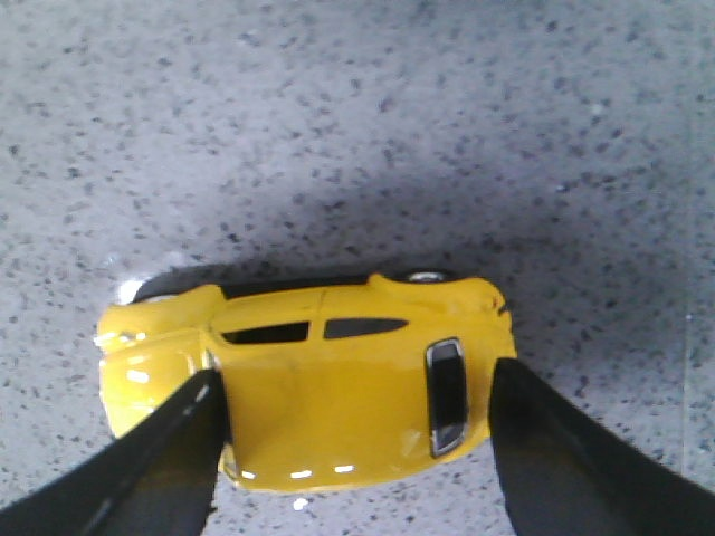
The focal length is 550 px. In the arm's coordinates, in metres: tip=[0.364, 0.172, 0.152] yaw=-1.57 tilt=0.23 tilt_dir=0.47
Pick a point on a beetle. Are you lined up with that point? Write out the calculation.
Beetle: at (336, 414)
Spot straight below the gripper: (368, 406)
Offset right in the picture ≈ -0.005 m
Offset up in the picture ≈ 0.001 m
Picture right, in the arm's axes = (cos(yaw), sin(yaw)) = (cos(-1.57), sin(-1.57)) = (0.001, -1.000)
Picture up, in the arm's axes = (-sin(yaw), cos(yaw)) = (1.000, 0.001)
Move = offset right × picture right + offset up × picture up = -0.005 × (0.001, -1.000) + 0.001 × (1.000, 0.001) = (0.001, 0.005) m
New position = tip + move = (0.364, 0.172) + (0.001, 0.005) = (0.365, 0.177) m
Length of the move = √(0.001² + 0.005²) = 0.005 m
Lined up (within 0.02 m)? 0.005 < 0.02, so yes
